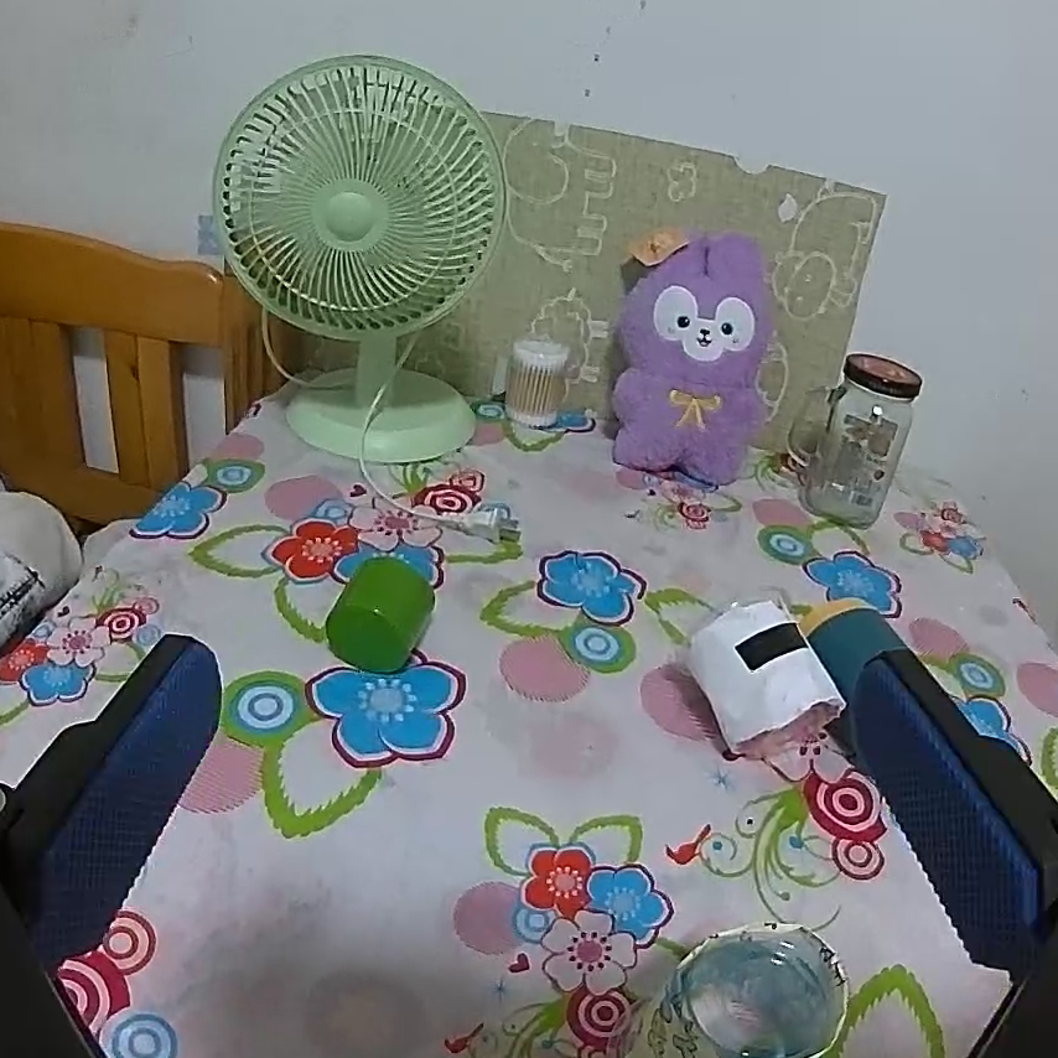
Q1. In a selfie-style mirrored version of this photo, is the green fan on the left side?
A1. no

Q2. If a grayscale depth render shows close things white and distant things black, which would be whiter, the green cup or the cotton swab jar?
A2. the green cup

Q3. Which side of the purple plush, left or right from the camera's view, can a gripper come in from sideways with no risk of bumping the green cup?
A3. right

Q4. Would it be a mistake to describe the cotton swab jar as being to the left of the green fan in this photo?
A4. yes

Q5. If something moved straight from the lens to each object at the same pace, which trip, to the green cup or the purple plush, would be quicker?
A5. the green cup

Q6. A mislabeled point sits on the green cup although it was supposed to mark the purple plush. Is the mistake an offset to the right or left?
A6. left

